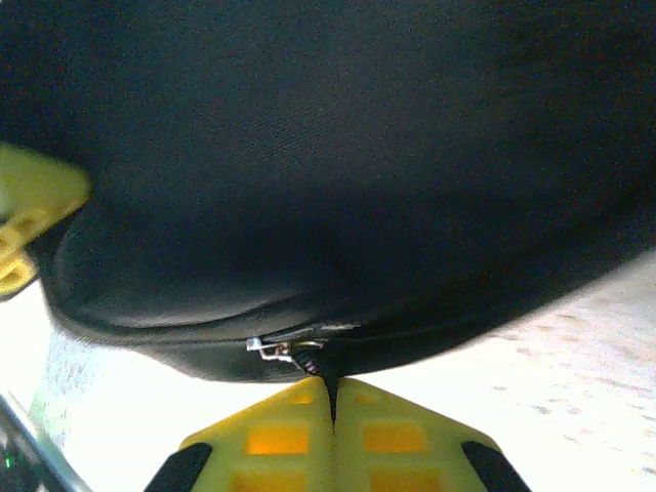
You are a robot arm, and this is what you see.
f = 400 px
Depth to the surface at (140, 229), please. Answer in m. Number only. 0.177
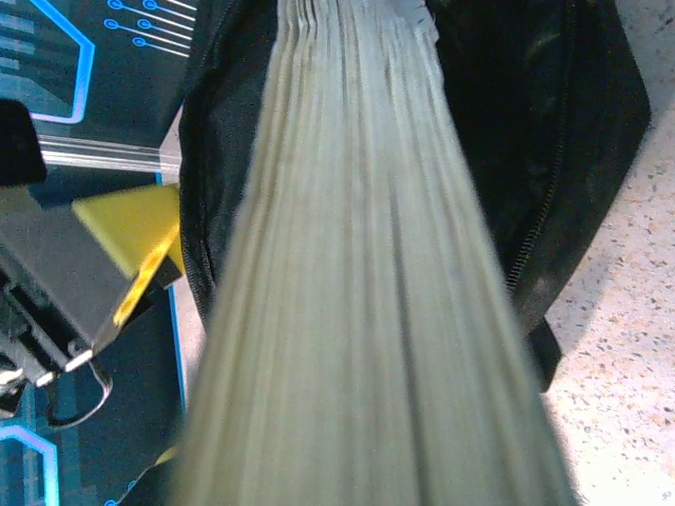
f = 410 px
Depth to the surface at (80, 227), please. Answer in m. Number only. 0.153
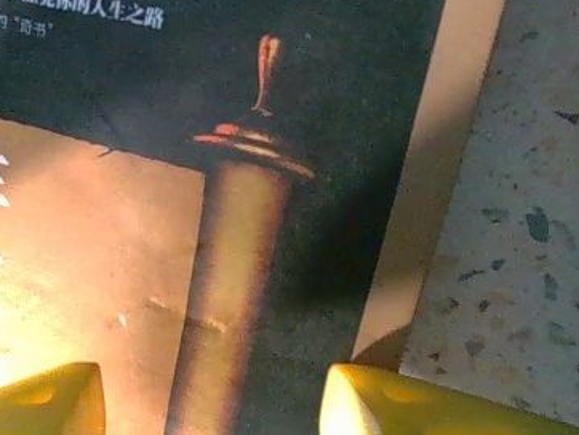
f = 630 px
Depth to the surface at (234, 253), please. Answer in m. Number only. 0.093
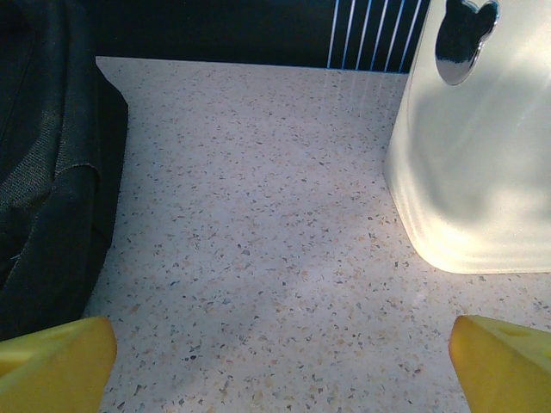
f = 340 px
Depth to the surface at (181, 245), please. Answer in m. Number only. 0.215
